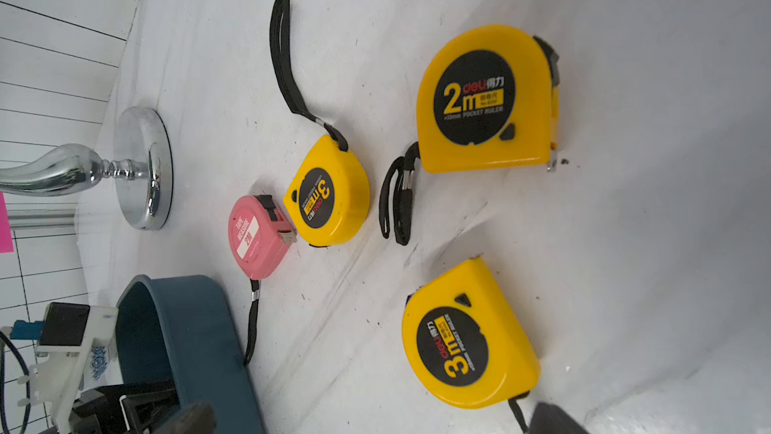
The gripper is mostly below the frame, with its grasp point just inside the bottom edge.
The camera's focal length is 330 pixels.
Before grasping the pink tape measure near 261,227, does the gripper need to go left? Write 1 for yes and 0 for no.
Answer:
1
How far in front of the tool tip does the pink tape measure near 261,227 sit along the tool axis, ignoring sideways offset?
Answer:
approx. 168 mm
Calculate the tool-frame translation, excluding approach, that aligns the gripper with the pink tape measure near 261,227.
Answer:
87 mm left, 23 mm down
